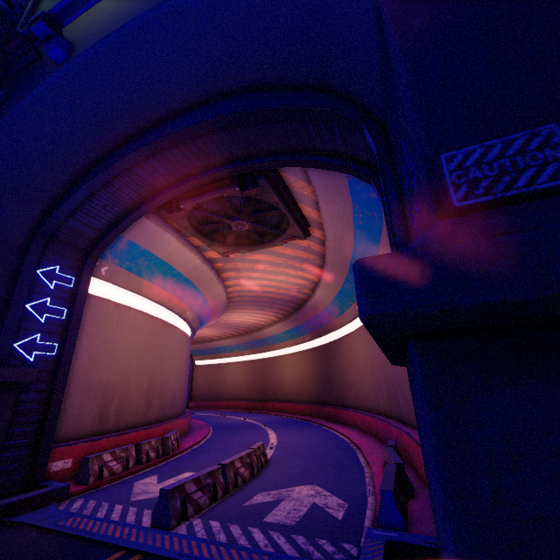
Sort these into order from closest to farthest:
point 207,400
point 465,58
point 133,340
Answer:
point 465,58
point 133,340
point 207,400

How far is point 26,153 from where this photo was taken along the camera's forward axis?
31.4 feet

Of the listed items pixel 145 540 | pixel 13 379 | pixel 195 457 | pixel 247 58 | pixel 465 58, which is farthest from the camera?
pixel 195 457

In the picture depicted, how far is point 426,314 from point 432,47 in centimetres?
333

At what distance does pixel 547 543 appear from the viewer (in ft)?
4.58

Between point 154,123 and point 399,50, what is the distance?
30.3 feet

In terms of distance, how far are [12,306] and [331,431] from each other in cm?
2088

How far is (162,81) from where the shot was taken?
28.1ft

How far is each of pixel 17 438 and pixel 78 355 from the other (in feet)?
11.8

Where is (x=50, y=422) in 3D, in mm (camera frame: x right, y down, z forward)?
(-8536, 5284, 10406)

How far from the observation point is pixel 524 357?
1659 mm

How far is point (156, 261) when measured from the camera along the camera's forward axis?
16094 mm

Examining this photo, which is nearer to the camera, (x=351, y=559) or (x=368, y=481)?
(x=351, y=559)

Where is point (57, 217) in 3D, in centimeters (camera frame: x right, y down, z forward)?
(-873, -245, 1098)

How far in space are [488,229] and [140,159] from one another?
11.3 meters

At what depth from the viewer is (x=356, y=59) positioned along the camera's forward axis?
18.1ft

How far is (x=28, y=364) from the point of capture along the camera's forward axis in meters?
10.3

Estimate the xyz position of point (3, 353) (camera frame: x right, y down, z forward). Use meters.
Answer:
(-9.37, 2.50, 9.48)

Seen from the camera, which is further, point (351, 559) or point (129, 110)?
point (129, 110)

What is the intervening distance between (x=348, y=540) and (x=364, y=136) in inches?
387

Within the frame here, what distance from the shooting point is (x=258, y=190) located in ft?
37.5

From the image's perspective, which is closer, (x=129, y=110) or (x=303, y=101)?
(x=303, y=101)

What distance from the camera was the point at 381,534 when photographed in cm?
573
